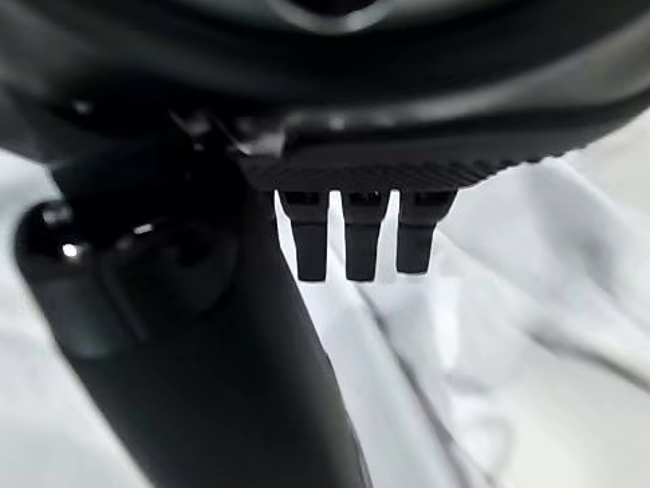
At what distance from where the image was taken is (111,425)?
0.06m

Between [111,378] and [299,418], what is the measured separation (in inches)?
1.14

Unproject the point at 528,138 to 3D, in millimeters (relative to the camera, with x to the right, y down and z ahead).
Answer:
(32, -16, 65)

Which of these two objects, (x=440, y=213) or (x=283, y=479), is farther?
(x=440, y=213)

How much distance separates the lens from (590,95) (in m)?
0.06

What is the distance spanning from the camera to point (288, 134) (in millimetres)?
62

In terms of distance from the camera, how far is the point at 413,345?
10.02 inches

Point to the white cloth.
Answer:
[591, 349]

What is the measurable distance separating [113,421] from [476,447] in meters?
0.23

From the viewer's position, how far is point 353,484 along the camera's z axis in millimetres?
74

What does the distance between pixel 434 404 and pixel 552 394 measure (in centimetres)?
6.7

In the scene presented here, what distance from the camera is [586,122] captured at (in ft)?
0.21

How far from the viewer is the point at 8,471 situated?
0.20 metres

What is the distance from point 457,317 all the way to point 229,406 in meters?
0.21

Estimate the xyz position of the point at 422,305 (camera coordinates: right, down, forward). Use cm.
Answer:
(6.2, 3.9, 25.5)

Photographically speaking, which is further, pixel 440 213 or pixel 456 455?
pixel 456 455

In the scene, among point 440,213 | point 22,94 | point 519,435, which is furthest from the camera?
point 519,435

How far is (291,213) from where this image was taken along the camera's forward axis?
12.5 cm
